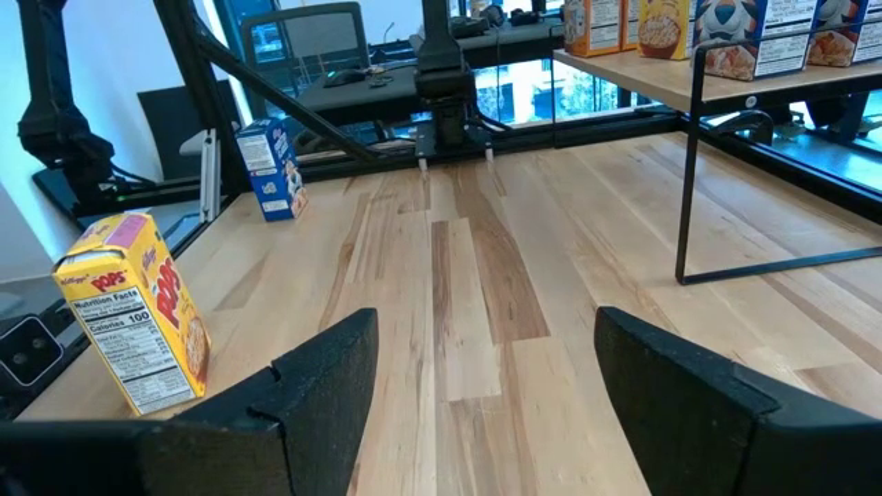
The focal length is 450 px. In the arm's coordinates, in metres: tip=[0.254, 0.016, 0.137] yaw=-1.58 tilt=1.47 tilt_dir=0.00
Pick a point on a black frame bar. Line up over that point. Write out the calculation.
Black frame bar: pixel (856, 84)
Where the gripper would land: below the picture
Offset right in the picture ≈ 0.263 m
Offset up in the picture ≈ 0.227 m
Picture right, in the arm's axes = (cos(yaw), sin(yaw)) = (cos(-1.58), sin(-1.58)) = (-0.009, -1.000)
Picture up, in the arm's axes = (-sin(yaw), cos(yaw)) = (1.000, -0.009)
Move = offset right × picture right + offset up × picture up = 0.263 × (-0.009, -1.000) + 0.227 × (1.000, -0.009) = (0.225, -0.265) m
New position = tip + move = (0.254, 0.016) + (0.225, -0.265) = (0.479, -0.249) m
Distance to move = √(0.225² + (-0.265)²) = 0.348 m
Lined up before moving (within 0.02 m)? 0.348 ≥ 0.02, so no
